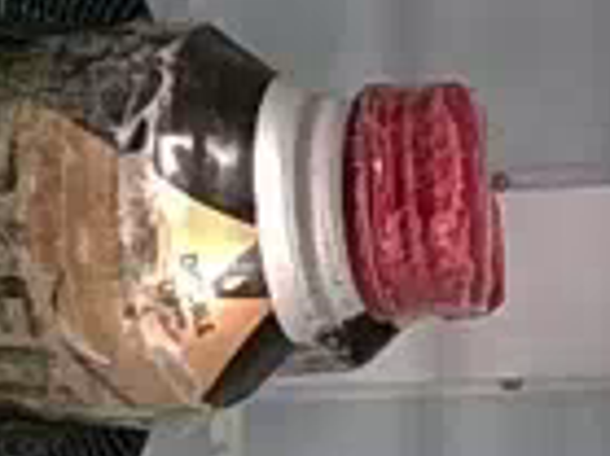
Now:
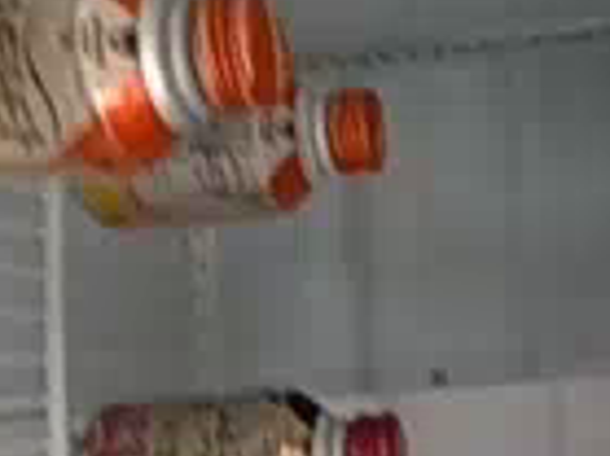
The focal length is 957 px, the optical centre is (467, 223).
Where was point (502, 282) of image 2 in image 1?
[587, 61]
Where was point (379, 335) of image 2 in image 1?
hidden
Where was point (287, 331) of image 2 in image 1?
hidden
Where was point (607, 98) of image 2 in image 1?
out of view
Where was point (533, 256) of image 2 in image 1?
out of view
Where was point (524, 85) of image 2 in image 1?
out of view
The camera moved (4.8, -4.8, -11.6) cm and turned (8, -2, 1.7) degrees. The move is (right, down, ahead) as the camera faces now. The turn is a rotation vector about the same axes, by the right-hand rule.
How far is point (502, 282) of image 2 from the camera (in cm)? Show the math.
Match in image 1: (587, 61)
Lens distortion: small
Corrected for the turn = (587, 61) rotated by (-8, 2, -1.7) degrees = (616, 192)
Disparity in x = 616 - 502 = 114 px
Pixels from centre = 616 - 467 = 149 px
Depth = (focal length * move right - pixels from centre * move ahead) / disparity = (957 * 4.8 - 149 * (-11.6)) / 114 = (4593.6 - (-1728.4)) / 114 = 6322 / 114 = 55.5 cm
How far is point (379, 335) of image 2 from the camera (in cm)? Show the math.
Match in image 1: hidden, so can't triangulate
Depth: about 55.6 cm
